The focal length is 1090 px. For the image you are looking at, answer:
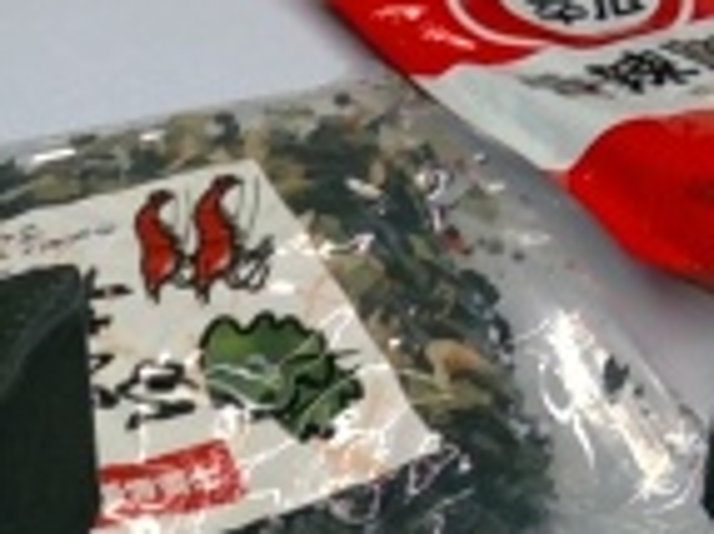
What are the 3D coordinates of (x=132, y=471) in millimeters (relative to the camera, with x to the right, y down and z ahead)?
(-39, 36, 187)

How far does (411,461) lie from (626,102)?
0.495 feet

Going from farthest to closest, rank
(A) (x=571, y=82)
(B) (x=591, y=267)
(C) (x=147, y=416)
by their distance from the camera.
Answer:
(A) (x=571, y=82) > (B) (x=591, y=267) > (C) (x=147, y=416)

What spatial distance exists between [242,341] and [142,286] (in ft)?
0.089

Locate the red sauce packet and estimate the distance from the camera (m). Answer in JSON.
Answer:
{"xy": [676, 72], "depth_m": 0.323}

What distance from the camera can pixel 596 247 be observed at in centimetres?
27.0

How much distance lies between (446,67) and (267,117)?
0.206ft

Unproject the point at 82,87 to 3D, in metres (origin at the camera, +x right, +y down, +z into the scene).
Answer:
(-0.080, -0.052, 0.322)

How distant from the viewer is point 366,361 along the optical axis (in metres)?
0.208

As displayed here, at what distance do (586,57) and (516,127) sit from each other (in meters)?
0.054

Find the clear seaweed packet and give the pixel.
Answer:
(107, 396)

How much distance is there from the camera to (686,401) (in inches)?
9.27

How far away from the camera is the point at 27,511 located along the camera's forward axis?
0.088m

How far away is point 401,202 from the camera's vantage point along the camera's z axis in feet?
0.837

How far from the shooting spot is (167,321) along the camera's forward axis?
0.705ft

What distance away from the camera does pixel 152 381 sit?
0.663 feet

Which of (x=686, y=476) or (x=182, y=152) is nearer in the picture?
(x=686, y=476)

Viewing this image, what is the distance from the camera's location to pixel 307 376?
0.672 ft
